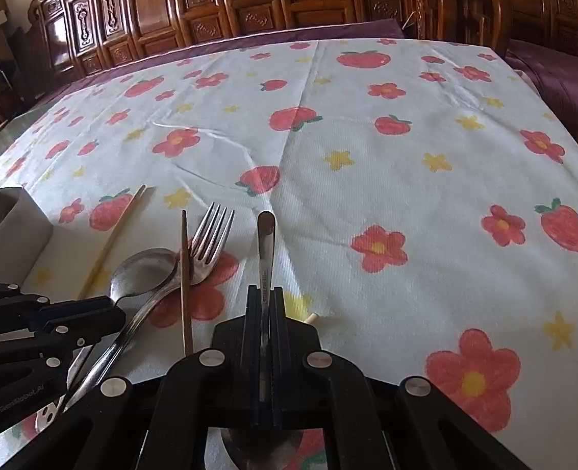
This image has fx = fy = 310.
the surface at <23, 282>–the surface at <321, 201> distance ... 10.8 inches.
the surface at <218, 388> depth value ... 2.8 inches.
the surface at <419, 349> depth ... 5.6 inches.
camera depth of the surface at <23, 282> ... 8.3 inches.
